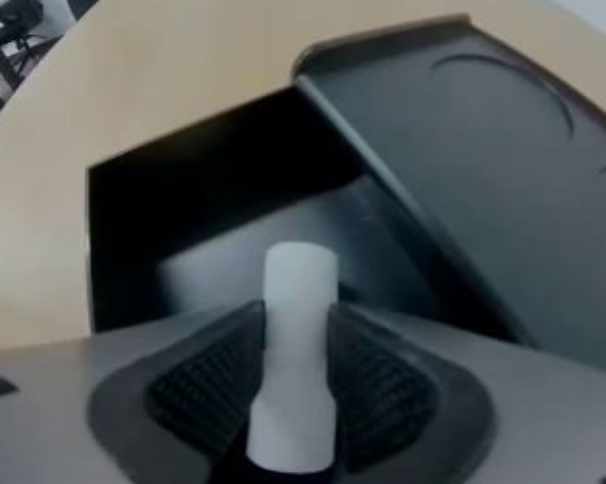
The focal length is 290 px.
[request] quick check: the white tube near (298,322) or the black box near (134,193) closer to cam?
[reply] The white tube
[request] Between point (415,155) and point (147,10), what's closest to the camera?
[reply] Point (415,155)
[request] Compute the depth of point (37,159) in camera coordinates. Report lengths in centimetres.
[reply] ~20.2 centimeters
[request] Need depth of point (458,31) from the camera. Report lengths in centimetres.
[reply] ~14.3 centimeters
